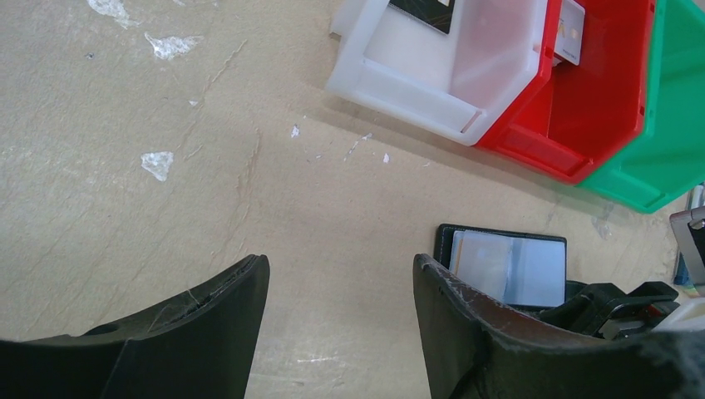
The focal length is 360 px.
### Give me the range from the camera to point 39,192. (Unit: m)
0.181 metres.

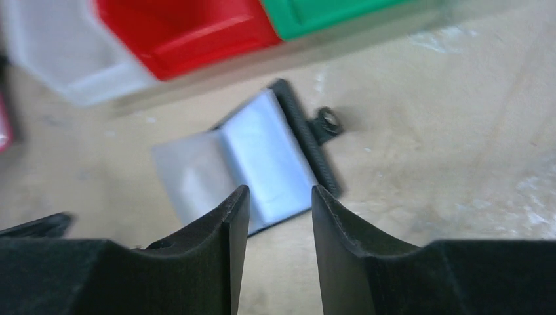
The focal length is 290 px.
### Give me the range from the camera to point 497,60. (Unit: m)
0.169 metres.

